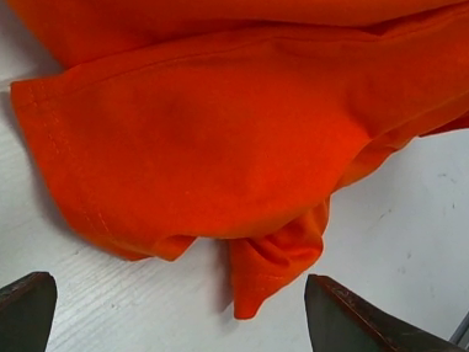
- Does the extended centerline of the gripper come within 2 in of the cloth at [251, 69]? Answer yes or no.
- Yes
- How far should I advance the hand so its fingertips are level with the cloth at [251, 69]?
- The cloth at [251, 69]: 133 mm.
